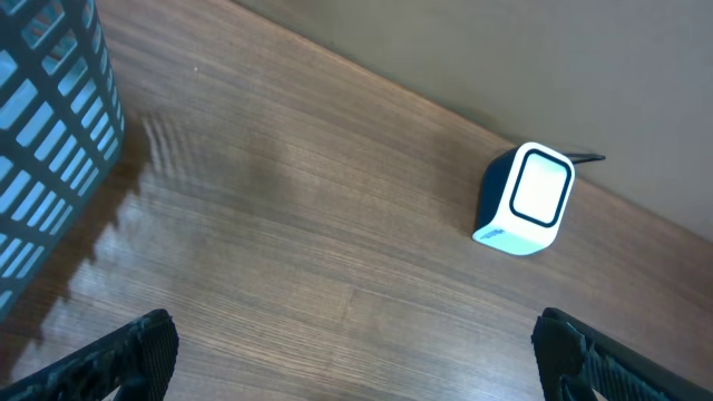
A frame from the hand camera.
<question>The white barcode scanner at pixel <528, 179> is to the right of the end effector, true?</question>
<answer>Yes.</answer>
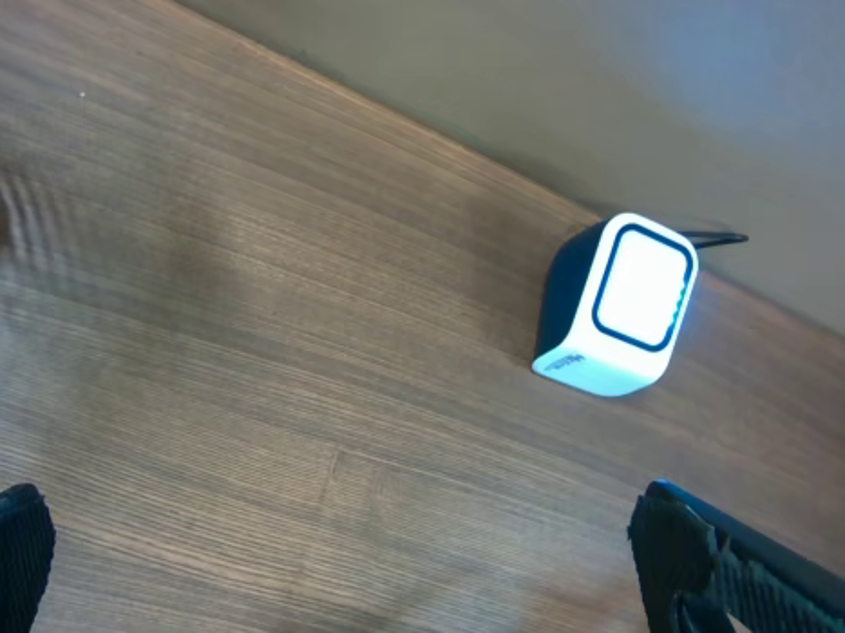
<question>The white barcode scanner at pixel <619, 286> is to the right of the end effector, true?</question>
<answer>Yes.</answer>
